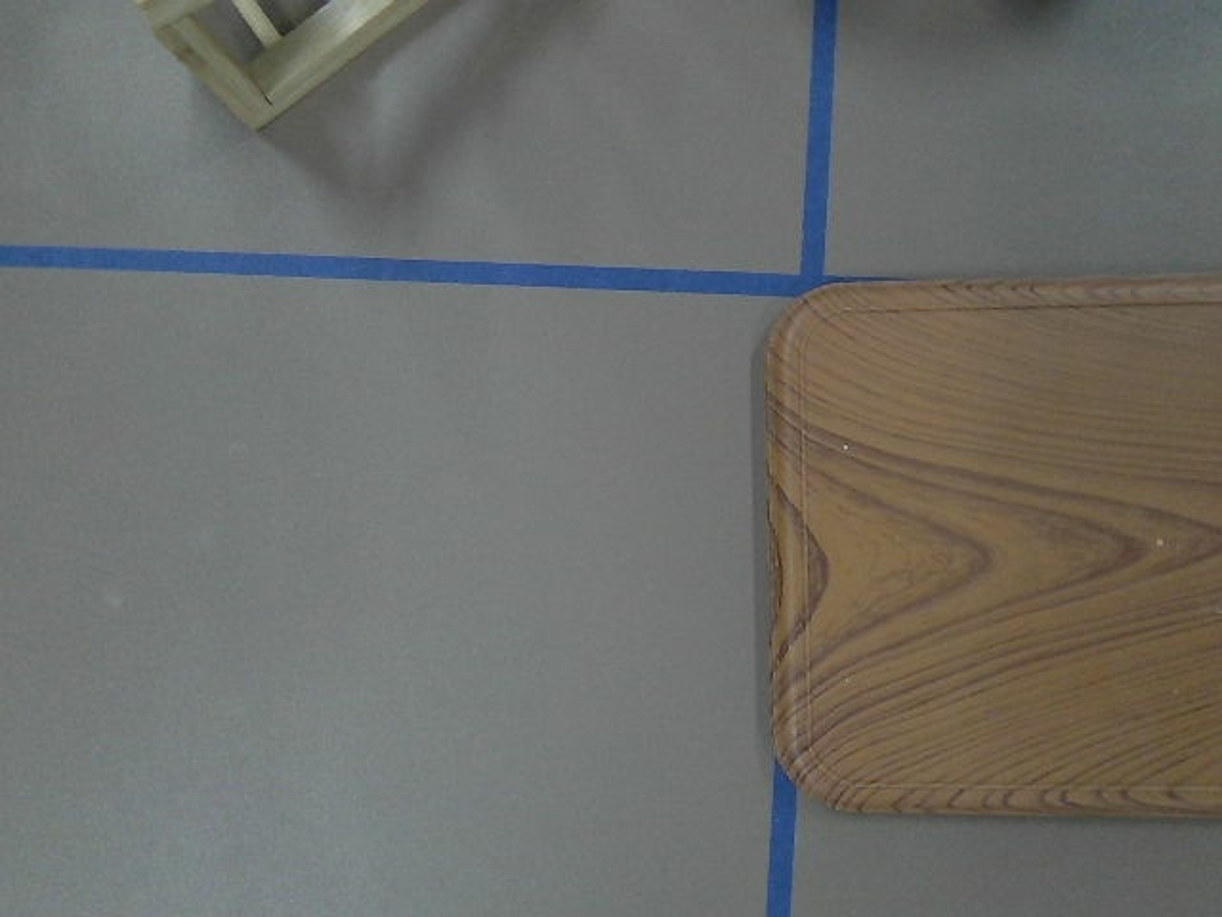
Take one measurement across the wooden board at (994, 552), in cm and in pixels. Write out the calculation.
Actual size ≈ 21.2 cm
Edge pixels: (994, 281), (994, 810)
Size in the image = 810 - 281 = 529 px
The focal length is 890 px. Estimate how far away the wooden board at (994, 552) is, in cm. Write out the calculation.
Distance = focal length * actual size / size in the image = 890 * 21.2 / 529 = 35.7 cm
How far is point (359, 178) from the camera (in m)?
0.402
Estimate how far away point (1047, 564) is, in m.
0.354
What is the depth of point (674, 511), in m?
0.382
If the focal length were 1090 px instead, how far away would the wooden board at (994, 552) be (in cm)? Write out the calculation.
Distance = focal length * actual size / size in the image = 1090 * 21.2 / 529 = 43.7 cm
